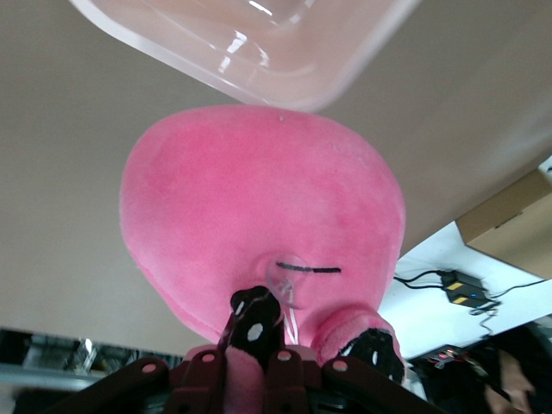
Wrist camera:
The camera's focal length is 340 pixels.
| which nearer pixel (474, 312) vs pixel (380, 41) | pixel (380, 41) |
| real distance pixel (337, 387) to pixel (303, 334) (centimeters) | 7.1 |
| true distance pixel (380, 41) to pixel (474, 312) (centimeters) | 87.2 |
| camera depth of pixel (303, 334) (centimeters) | 17.4 |
| lens-to-pixel (507, 294) distance (centimeters) | 88.1 |
